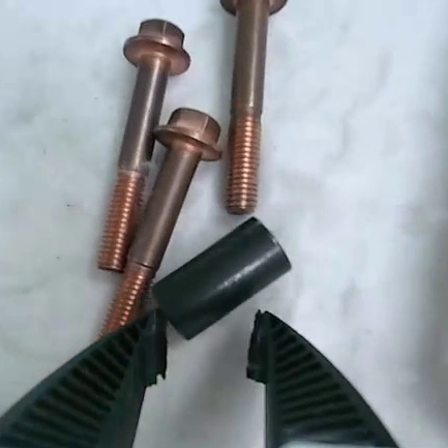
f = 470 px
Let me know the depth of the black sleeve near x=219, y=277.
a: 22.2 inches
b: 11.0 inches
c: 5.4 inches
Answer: c: 5.4 inches
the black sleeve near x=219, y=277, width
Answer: 0.8 inches
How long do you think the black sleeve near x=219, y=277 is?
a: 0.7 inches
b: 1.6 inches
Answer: b: 1.6 inches
